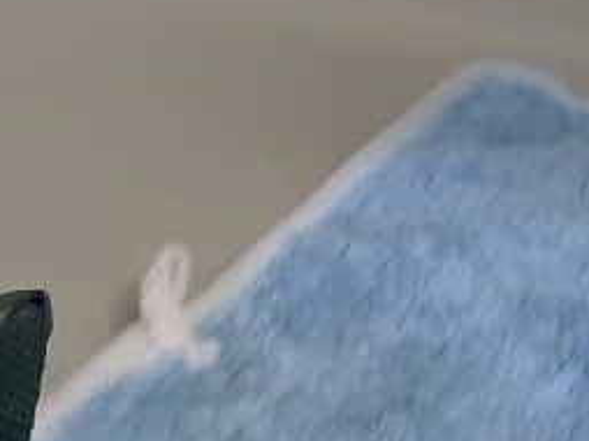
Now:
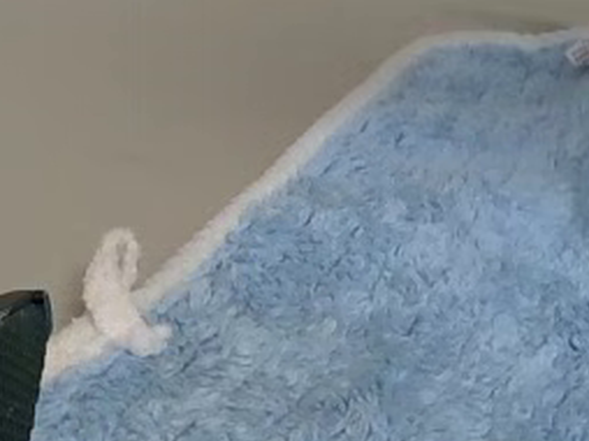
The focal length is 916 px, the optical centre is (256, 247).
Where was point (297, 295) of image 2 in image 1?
[333, 321]
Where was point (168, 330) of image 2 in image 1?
[216, 344]
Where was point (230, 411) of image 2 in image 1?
[274, 421]
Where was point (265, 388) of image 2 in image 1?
[305, 402]
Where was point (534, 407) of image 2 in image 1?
[550, 430]
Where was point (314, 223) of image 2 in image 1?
[349, 255]
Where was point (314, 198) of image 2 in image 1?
[349, 231]
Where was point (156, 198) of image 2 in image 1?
[194, 224]
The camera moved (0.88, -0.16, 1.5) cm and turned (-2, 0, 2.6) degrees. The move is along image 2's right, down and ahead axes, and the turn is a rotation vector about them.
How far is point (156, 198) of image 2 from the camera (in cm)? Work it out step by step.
Same point in image 1: (194, 224)
Lens distortion: small
With the camera's turn undone = (194, 224) rotated by (2, 0, -2.6) degrees = (192, 195)
Shift in x = 192 - 156 = 36 px
Pixels from centre = 192 - 256 = -64 px
Depth = (focal length × move right - pixels from centre × move ahead) / shift = (916 × 0.88 - (-64) × 1.5) / 36 = (806.08 - (-96)) / 36 = 902.08 / 36 = 25.1 cm
